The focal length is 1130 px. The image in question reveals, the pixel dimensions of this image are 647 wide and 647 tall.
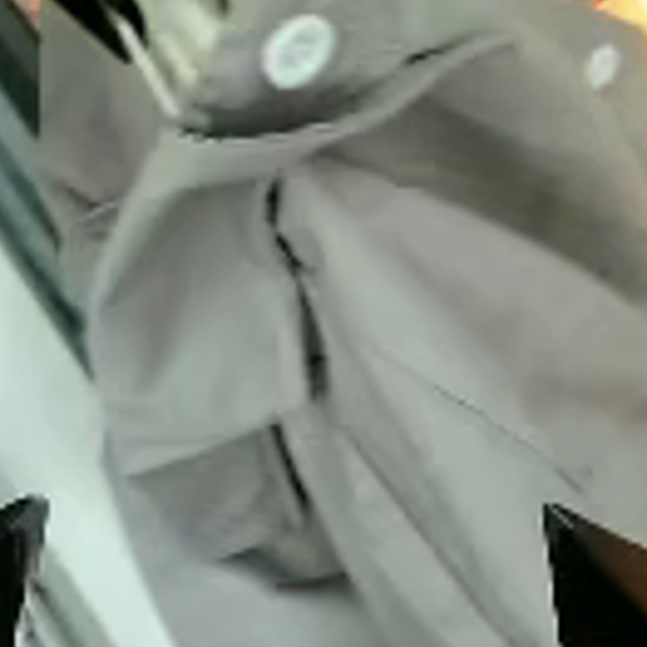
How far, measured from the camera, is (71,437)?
0.530 meters

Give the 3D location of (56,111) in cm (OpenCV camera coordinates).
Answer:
(-12.7, -10.1, 54.5)

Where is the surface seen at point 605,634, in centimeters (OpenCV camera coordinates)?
(2.9, 3.2, 11.5)

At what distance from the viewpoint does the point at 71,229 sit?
1.759ft

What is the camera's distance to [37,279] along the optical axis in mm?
544

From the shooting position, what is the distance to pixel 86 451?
52.7cm

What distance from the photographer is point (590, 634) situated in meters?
0.119

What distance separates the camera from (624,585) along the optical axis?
0.388 ft

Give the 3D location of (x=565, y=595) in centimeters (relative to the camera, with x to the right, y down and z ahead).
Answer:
(2.7, 3.1, 12.7)

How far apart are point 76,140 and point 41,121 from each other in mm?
23

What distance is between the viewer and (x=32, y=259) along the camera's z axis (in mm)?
546

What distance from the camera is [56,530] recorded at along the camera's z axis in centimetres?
52.3

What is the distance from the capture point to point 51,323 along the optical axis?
540mm
